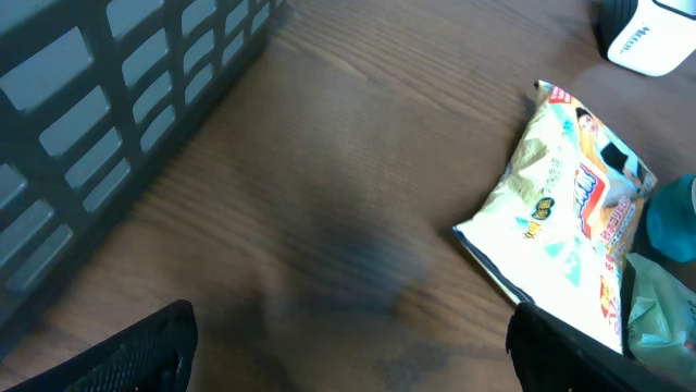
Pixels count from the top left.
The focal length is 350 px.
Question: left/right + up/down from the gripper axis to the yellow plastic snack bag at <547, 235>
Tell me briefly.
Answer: Shift 11.6cm right and 3.9cm down.

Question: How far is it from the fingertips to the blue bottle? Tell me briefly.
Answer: Approximately 31.3cm.

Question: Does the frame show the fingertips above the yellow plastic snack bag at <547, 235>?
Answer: No.

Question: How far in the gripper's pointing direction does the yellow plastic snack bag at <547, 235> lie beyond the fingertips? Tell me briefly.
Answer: 10.4cm along the approach axis.

